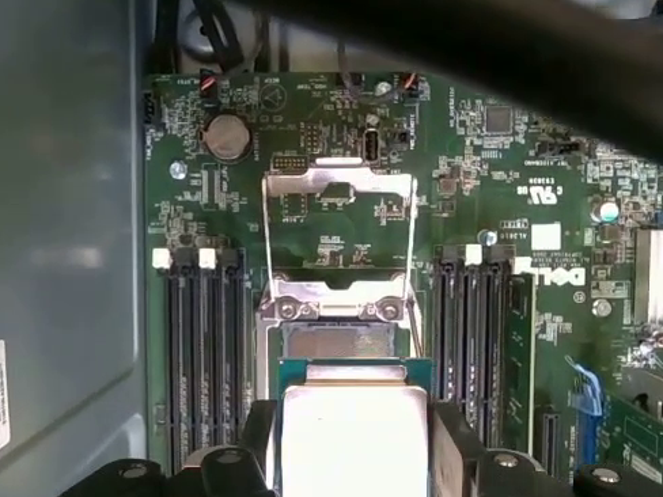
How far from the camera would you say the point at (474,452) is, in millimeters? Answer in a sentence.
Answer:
The distance between the lens and the point at (474,452) is 119 mm.
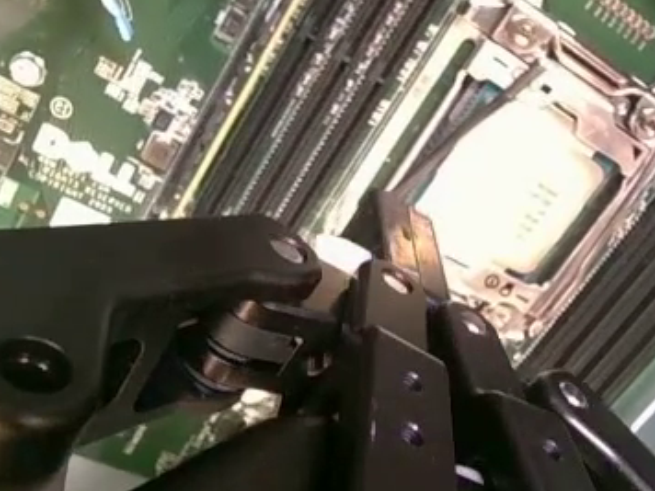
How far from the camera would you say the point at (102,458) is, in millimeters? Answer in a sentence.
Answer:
The distance between the lens and the point at (102,458) is 234 mm.
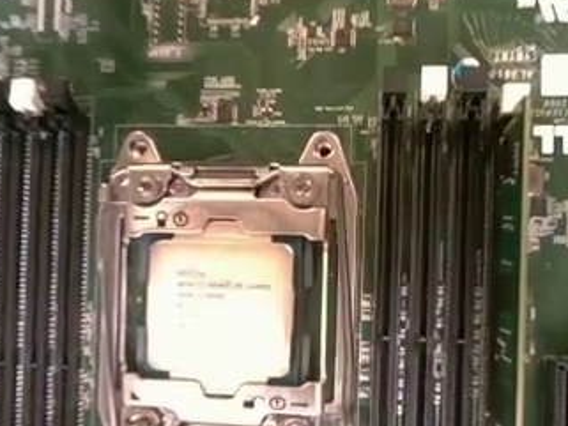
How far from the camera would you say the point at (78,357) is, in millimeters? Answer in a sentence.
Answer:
The distance between the lens and the point at (78,357) is 207 mm.
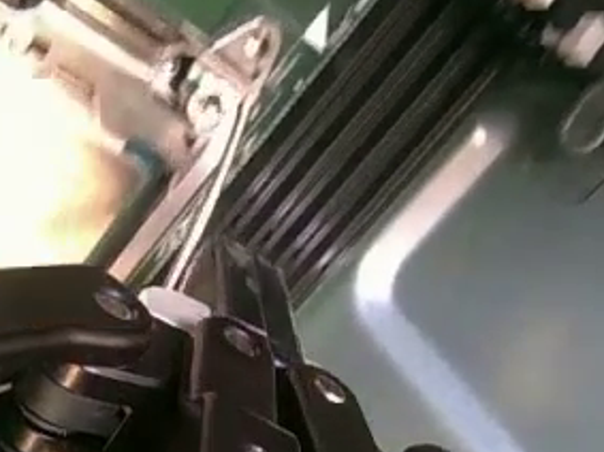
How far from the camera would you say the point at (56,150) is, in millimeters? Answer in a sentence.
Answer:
The distance between the lens and the point at (56,150) is 140 mm.
